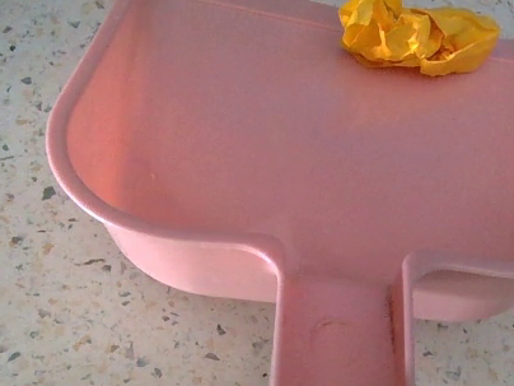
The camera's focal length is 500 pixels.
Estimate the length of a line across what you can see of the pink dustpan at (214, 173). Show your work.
Real span ≈ 11.0 cm
Endpoints: (68, 84), (456, 320)
Span in pixels = √((456 − 68)² + (320 − 84)²) = 454 px
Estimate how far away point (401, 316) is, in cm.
9.1
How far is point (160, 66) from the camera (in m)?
0.160
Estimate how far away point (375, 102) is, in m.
0.167
